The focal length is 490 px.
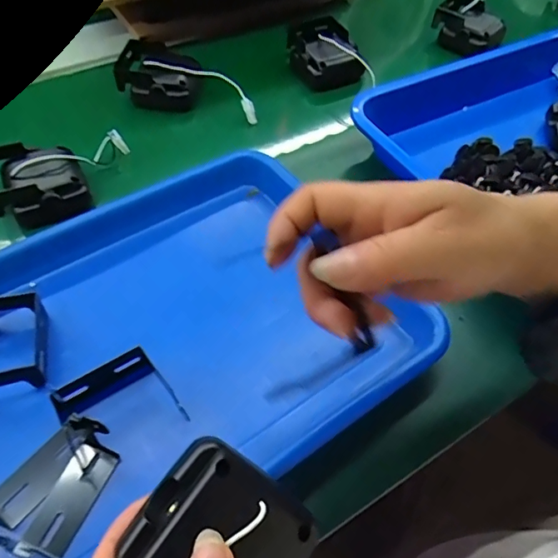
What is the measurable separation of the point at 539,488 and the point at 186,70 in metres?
0.522

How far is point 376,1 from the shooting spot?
91.0 centimetres

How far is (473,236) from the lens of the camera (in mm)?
211

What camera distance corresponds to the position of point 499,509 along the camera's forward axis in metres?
0.443

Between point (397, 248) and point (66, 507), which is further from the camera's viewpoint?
point (66, 507)

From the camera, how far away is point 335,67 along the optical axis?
540 mm

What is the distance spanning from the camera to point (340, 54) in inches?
21.34

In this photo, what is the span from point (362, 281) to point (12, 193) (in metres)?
0.323

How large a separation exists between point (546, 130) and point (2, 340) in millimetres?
526

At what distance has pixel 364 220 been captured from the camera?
22.4cm

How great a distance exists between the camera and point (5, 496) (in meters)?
0.276

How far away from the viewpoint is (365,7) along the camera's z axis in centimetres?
92.1

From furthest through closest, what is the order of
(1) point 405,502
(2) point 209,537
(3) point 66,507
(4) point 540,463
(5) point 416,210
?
(1) point 405,502, (4) point 540,463, (3) point 66,507, (5) point 416,210, (2) point 209,537

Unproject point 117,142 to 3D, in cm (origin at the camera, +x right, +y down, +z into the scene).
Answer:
(-15.5, -13.1, 47.3)

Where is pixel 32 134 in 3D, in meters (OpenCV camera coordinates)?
(-0.265, -0.155, 0.529)

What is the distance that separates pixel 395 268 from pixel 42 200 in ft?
1.069

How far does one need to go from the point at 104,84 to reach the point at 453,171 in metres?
0.366

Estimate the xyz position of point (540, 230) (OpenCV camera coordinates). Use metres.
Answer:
(0.121, -0.022, 0.228)

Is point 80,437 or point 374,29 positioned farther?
point 374,29

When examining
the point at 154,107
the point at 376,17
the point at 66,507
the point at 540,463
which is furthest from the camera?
the point at 376,17

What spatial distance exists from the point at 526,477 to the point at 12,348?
431 millimetres

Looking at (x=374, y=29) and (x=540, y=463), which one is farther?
(x=374, y=29)

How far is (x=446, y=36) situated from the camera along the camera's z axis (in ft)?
2.050
